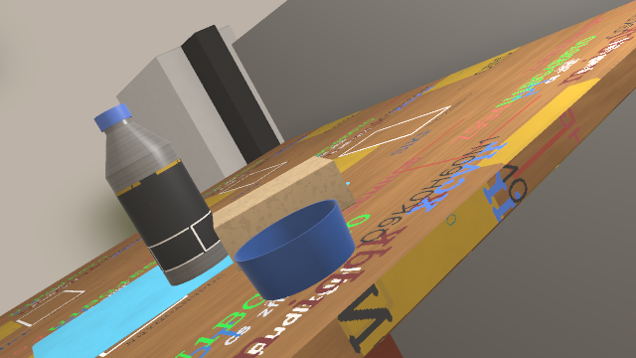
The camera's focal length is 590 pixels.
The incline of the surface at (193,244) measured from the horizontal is 90 deg.
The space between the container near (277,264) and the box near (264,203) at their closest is 2.1 inches.
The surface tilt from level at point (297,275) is 84 deg.
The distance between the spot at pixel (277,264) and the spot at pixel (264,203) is 4.9 inches.
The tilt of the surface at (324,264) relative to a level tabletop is 84 deg.
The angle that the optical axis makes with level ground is 9 deg.
